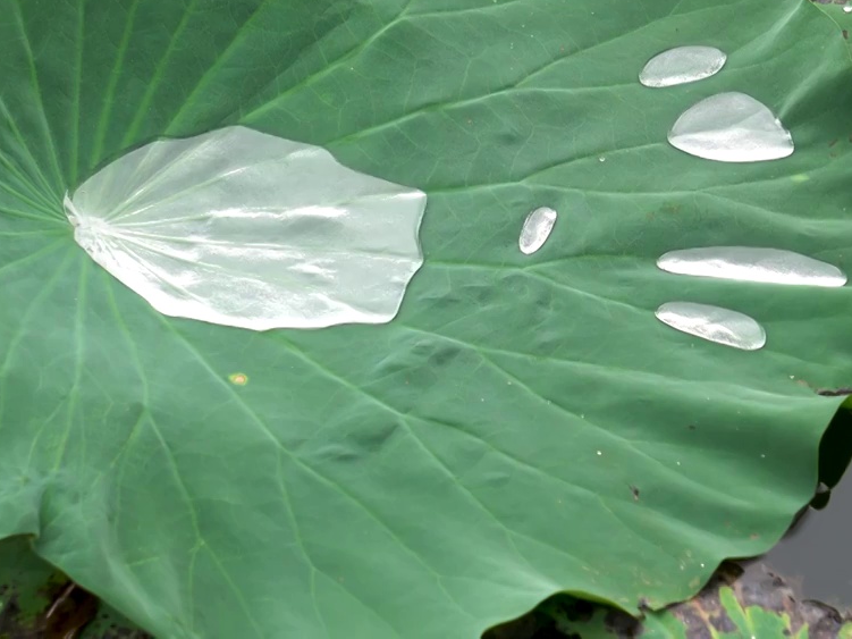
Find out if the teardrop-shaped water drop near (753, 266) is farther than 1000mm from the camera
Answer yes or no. no
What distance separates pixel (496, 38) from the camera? 587mm
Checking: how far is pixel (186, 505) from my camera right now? 519mm
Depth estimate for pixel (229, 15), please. 571mm
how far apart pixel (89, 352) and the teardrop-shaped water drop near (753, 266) 201mm
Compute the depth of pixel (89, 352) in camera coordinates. 527mm
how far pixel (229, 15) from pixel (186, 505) 150mm
